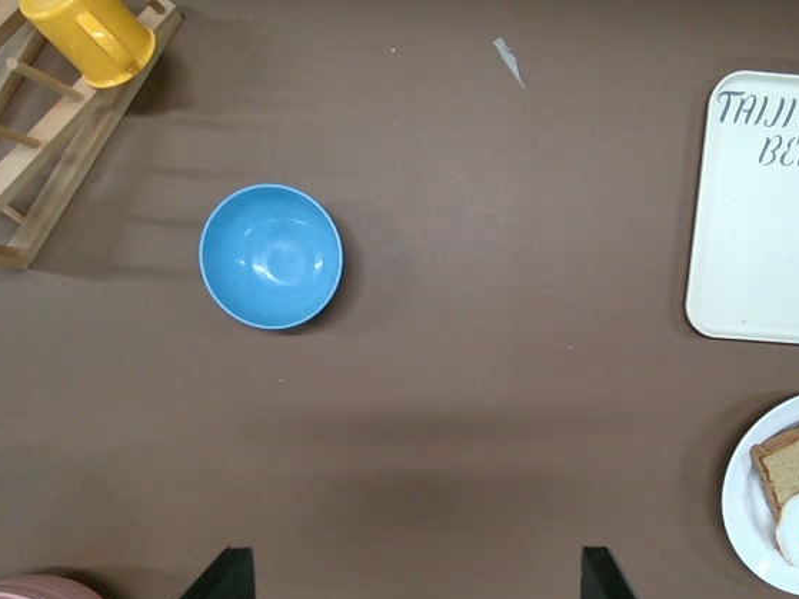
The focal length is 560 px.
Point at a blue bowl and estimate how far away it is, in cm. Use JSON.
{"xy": [270, 246], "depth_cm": 56.2}
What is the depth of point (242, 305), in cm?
54.6
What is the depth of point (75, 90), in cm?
51.0
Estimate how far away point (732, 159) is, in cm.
55.8
